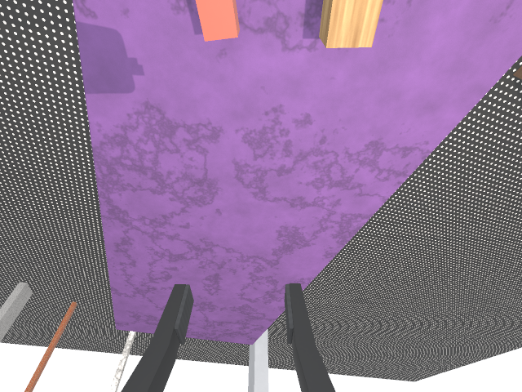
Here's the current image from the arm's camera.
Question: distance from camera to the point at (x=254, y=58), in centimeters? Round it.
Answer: It's about 34 centimeters away.

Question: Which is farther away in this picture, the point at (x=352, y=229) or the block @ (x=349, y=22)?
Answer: That's the point at (x=352, y=229).

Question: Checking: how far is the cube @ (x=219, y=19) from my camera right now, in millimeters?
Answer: Maybe 282 millimeters.

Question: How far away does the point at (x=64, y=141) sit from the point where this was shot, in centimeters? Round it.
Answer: Around 131 centimeters.

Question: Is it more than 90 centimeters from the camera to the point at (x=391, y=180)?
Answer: No

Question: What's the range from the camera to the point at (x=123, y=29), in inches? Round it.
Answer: 13 inches or so.

